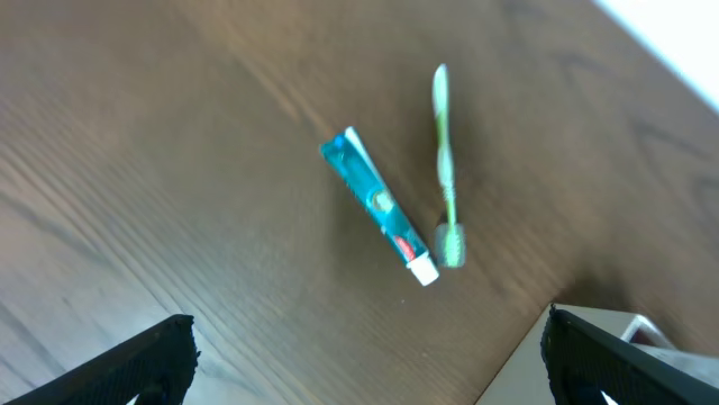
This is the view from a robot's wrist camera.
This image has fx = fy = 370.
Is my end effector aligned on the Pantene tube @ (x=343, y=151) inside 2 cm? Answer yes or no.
no
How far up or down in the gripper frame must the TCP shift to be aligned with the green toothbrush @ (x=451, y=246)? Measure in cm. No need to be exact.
down 9 cm
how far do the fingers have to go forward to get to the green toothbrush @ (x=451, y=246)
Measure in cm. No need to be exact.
19 cm
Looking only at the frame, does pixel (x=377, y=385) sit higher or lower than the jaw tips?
lower
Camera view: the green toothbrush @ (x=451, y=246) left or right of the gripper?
right
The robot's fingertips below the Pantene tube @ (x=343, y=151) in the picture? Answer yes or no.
yes
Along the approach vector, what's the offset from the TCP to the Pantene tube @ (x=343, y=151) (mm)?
229 mm
